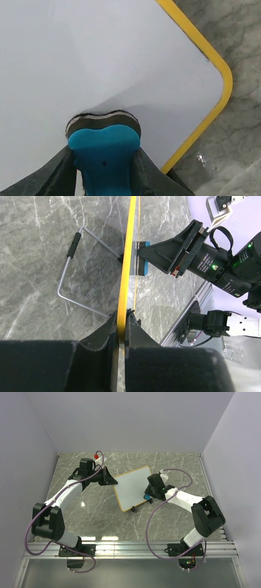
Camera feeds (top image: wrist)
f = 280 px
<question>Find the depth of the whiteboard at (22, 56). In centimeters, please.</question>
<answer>Around 12.9 cm.</answer>
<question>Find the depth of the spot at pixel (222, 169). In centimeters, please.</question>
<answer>Around 18.5 cm.</answer>
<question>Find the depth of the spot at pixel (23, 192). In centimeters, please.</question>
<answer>Around 8.2 cm.</answer>
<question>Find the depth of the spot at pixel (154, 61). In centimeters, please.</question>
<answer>Around 14.5 cm.</answer>
